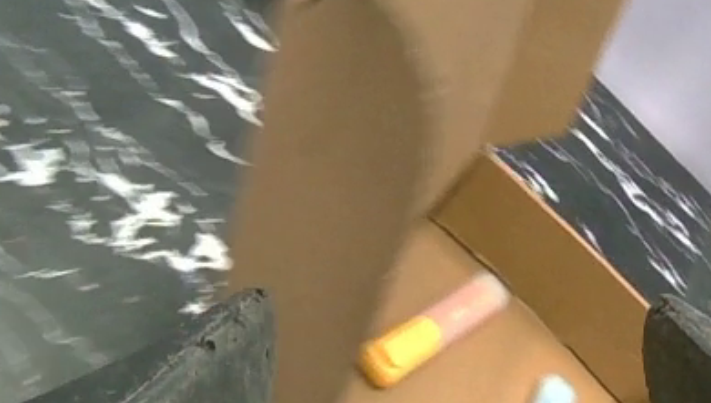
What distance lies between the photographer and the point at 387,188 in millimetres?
171

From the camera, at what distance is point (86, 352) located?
330 millimetres

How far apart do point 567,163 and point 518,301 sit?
183mm

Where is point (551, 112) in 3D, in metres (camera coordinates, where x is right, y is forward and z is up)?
(0.114, 0.446, 0.052)

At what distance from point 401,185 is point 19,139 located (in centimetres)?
26.3

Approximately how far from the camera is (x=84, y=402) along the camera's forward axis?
0.096 meters

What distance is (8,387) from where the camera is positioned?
12.13 inches

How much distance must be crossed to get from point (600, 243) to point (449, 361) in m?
0.213

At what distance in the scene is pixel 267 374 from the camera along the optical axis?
0.483 feet

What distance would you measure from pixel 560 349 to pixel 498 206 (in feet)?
0.325

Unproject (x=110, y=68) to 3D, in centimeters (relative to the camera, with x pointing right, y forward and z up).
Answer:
(-12.5, 43.2, 6.9)

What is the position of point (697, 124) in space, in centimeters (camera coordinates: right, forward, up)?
(34.4, 75.5, 7.7)

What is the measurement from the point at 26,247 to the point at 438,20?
0.640ft

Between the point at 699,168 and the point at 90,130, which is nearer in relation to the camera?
the point at 90,130

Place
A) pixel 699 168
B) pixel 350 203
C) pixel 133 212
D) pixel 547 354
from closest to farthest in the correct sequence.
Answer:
pixel 350 203 → pixel 133 212 → pixel 547 354 → pixel 699 168

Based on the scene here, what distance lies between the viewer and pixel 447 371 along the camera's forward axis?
0.417m

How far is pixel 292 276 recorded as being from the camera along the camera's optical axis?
193 mm

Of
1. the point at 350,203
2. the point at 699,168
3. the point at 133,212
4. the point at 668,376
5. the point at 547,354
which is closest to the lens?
the point at 668,376

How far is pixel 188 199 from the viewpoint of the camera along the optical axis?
404 mm

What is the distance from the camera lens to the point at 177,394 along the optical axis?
4.08 inches

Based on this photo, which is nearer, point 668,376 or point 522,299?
point 668,376

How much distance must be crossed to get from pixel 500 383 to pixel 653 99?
0.442 meters

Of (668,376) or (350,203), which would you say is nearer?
(668,376)
